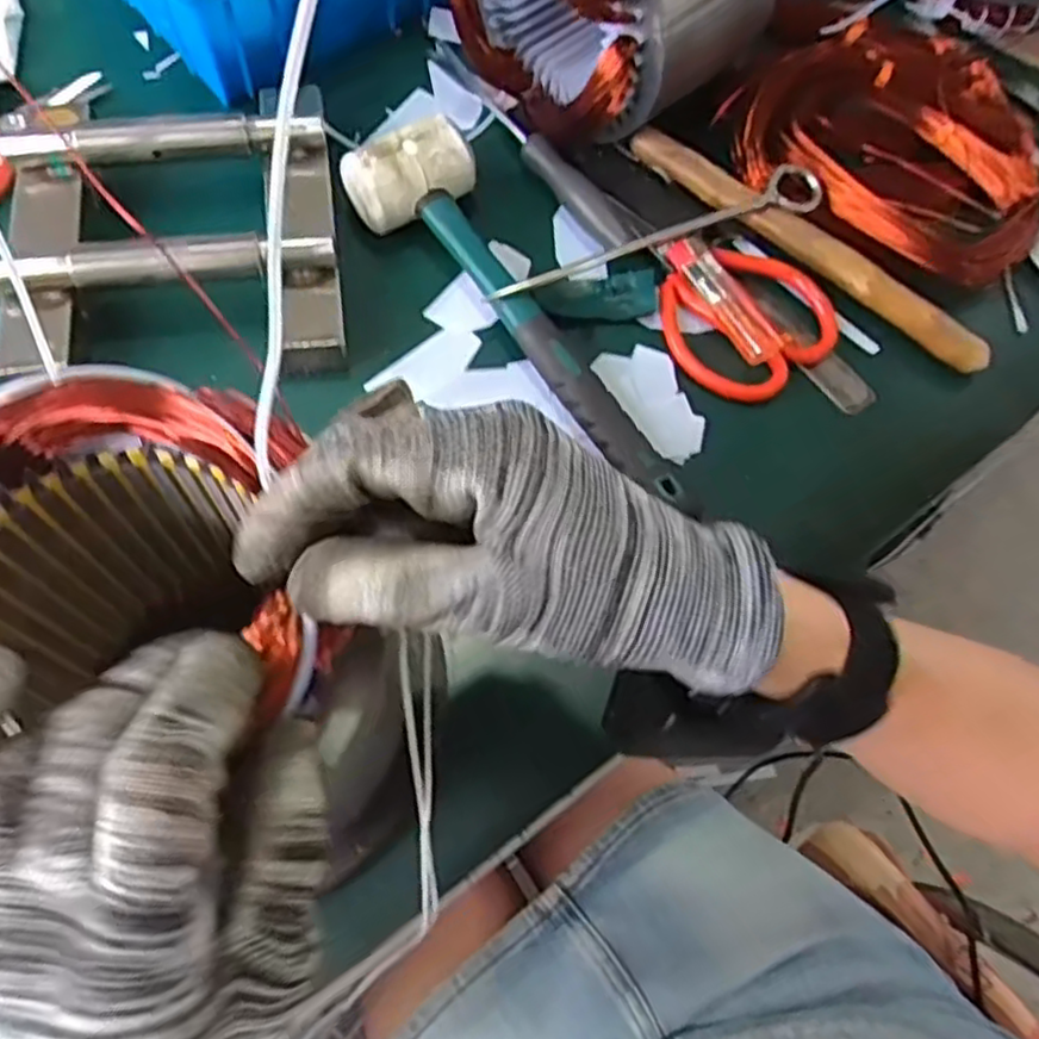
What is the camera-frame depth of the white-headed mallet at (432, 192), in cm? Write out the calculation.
Opposite edges: (434, 114), (683, 509)
Physical span across the line of sight ≈ 25.7 cm
Span in the image = √((683 - 434)² + (509 - 114)²) = 467 px
Focal length ≈ 810 px
Depth = focal length · physical span / span in the image = 810 · 25.7 / 467 = 44.6 cm
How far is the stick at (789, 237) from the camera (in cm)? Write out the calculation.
Opposite edges: (637, 133), (990, 365)
Physical span across the line of sight ≈ 25.3 cm
Span in the image = √((990 - 637)² + (365 - 133)²) = 422 px
Depth = focal length · physical span / span in the image = 810 · 25.3 / 422 = 48.6 cm
